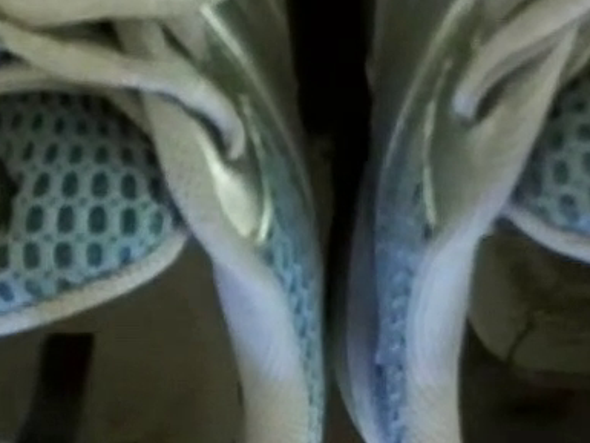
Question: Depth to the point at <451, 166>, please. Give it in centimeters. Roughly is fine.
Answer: Maybe 14 cm.

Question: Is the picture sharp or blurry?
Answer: Rather blurry.

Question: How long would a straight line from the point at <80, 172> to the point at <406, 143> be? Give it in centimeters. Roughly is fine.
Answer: The distance is about 4 cm.

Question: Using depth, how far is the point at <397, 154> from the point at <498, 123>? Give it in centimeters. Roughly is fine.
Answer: Somewhere around 2 cm.

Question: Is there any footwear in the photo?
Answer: Yes, there is.

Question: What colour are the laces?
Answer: White or off-white.

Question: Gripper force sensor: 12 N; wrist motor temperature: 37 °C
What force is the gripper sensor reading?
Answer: The gripper force sensor reads 12 N.

